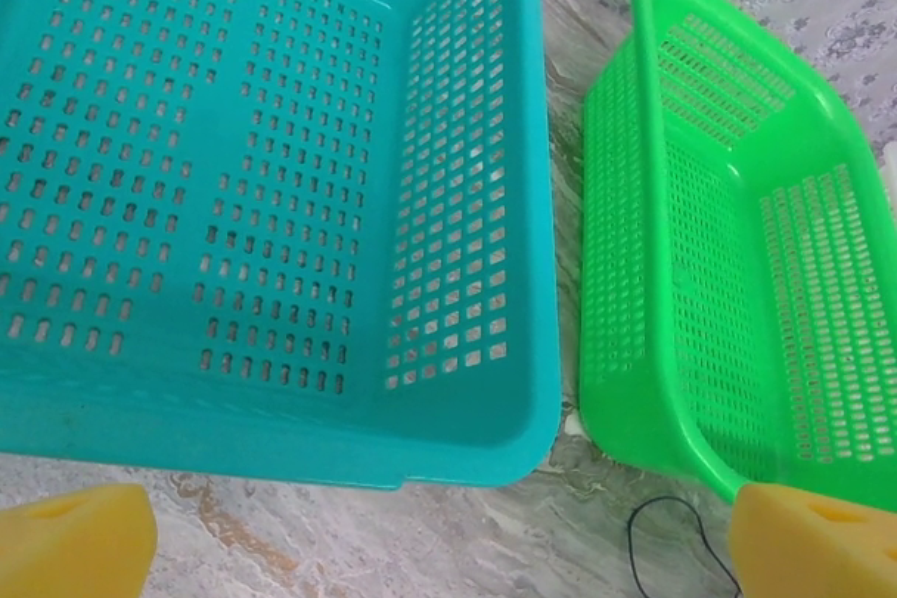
[request] How far forward is the teal plastic basket at [253, 205], measured from the fingertips along where the gripper points?
a) 212 millimeters
b) 101 millimeters
c) 441 millimeters
d) 49 millimeters
[reply] a
[request] Is the teal plastic basket at [253, 205] to the gripper's left or to its right?
a) right
b) left
[reply] b
